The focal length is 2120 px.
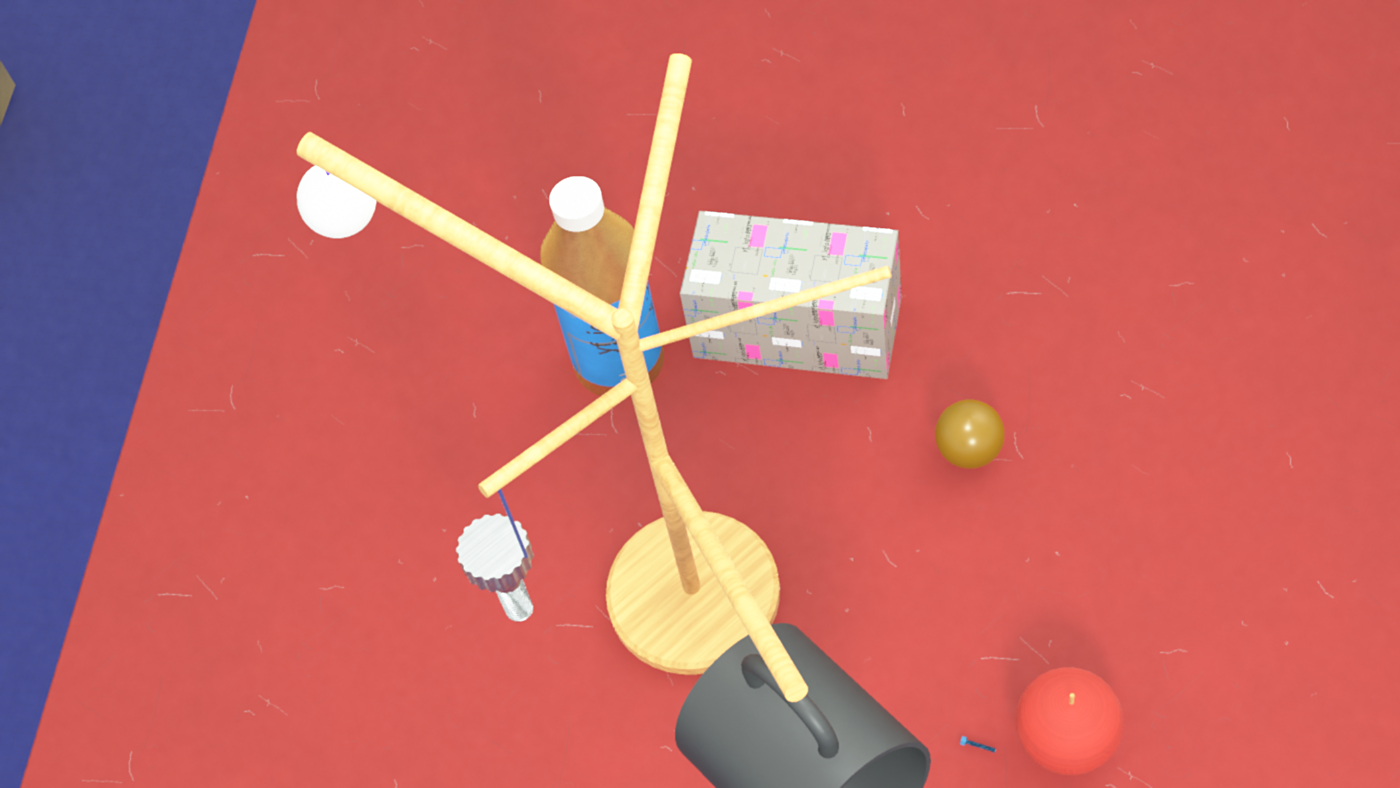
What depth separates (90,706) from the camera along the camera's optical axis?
1.305 m

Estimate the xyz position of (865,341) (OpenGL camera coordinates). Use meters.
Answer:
(0.103, 0.033, -1.326)

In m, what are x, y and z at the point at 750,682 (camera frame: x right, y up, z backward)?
(0.025, -0.143, -1.051)

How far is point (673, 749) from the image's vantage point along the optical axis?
1.250 metres

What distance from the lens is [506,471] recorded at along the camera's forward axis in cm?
104.0

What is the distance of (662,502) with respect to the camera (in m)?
1.182

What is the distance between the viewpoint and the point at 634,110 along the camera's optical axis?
1.495m

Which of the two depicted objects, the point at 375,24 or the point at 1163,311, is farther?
the point at 375,24

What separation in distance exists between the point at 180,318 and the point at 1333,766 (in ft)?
2.617

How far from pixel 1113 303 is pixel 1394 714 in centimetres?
31.7

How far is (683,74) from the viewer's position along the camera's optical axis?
1.071 m

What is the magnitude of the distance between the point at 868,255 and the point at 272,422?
0.407m

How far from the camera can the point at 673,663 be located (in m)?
1.264

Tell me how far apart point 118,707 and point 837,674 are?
489 mm

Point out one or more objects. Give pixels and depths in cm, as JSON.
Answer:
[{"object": "ball", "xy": [969, 434], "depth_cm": 129.0}]

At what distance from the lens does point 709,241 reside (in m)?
1.336

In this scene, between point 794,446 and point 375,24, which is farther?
point 375,24
